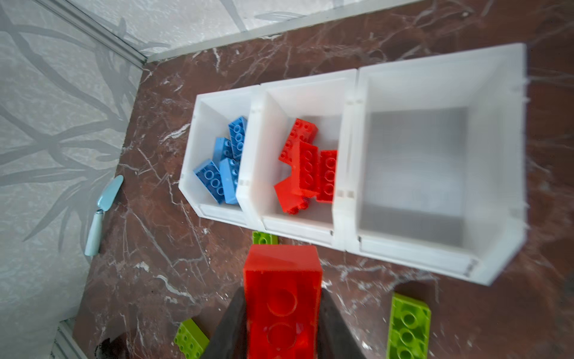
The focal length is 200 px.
Find which of the point at (166, 69) and the point at (165, 191) lies farther from the camera. point at (166, 69)
Which is closer: the point at (393, 67), the point at (401, 108)? point at (393, 67)
Is the point at (467, 252) at a shallower depth than the point at (120, 147)? Write 1 for yes and 0 for no. 1
Distance, the point at (467, 252) to the point at (401, 108)? Report lengths in cm. Round it. 16
please estimate depth for the point at (142, 87)
Report lengths in cm. Round it. 57
Say how far the point at (142, 87) is from the point at (393, 67). Report lengths in cm. Round it. 63
